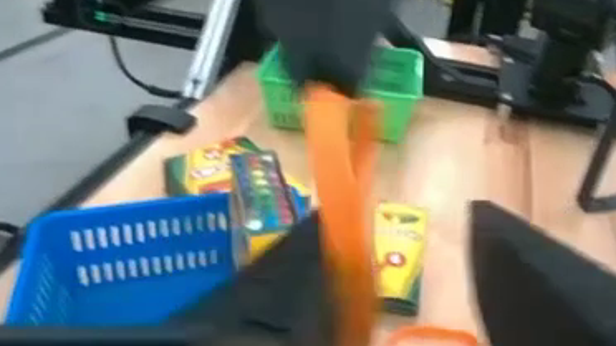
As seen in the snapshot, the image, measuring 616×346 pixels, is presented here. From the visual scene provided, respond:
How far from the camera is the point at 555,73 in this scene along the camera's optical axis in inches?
21.25

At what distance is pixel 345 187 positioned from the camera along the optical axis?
91 millimetres

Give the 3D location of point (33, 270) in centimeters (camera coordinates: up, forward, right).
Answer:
(-5.0, 29.8, -14.0)

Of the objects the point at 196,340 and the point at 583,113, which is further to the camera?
the point at 583,113

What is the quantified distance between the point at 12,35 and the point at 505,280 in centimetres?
303.3

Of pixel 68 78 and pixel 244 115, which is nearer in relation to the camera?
pixel 244 115

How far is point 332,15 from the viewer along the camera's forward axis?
0.09 m

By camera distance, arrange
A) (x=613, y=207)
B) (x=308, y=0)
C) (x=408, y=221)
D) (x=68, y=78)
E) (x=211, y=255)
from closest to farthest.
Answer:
(x=308, y=0) < (x=211, y=255) < (x=408, y=221) < (x=613, y=207) < (x=68, y=78)

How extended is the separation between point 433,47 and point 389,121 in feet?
0.87

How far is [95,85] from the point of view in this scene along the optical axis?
2314 millimetres

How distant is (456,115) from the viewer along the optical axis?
563mm

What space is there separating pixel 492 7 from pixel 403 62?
438 mm

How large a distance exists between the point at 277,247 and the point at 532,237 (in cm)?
4.0

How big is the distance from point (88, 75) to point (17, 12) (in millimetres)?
884

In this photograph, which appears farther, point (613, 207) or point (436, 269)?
point (613, 207)

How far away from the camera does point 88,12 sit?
0.70 meters

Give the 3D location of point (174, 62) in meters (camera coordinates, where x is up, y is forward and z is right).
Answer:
(0.480, 2.347, -0.566)

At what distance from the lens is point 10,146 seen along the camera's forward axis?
75.68 inches

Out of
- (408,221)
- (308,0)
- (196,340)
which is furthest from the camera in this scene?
(408,221)

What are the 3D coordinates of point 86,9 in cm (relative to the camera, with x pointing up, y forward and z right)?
(21.0, 70.0, -27.9)

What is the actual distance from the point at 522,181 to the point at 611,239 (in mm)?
89

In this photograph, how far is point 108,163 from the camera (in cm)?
47.1

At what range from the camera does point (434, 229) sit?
16.23 inches
